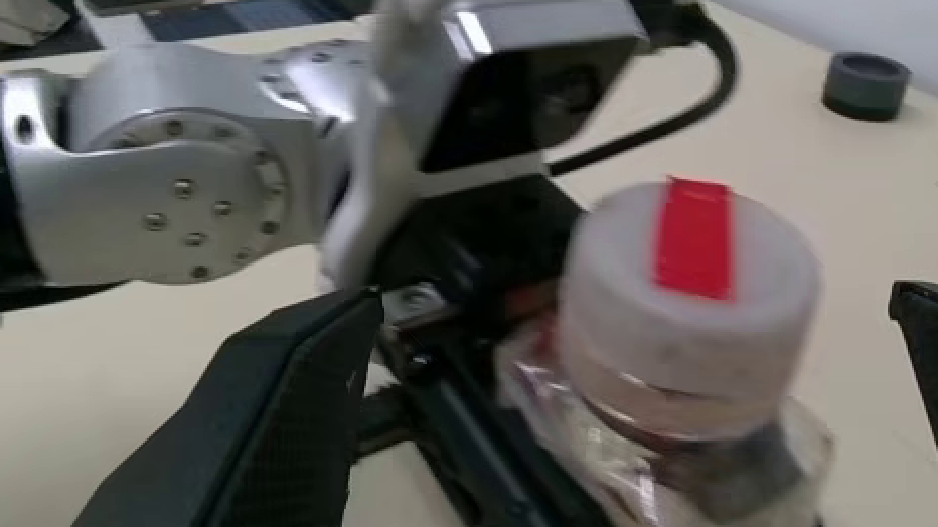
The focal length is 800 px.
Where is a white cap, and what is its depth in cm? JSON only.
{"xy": [675, 361], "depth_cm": 12.0}
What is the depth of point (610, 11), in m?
0.154
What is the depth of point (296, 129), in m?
0.222
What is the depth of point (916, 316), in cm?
9.9
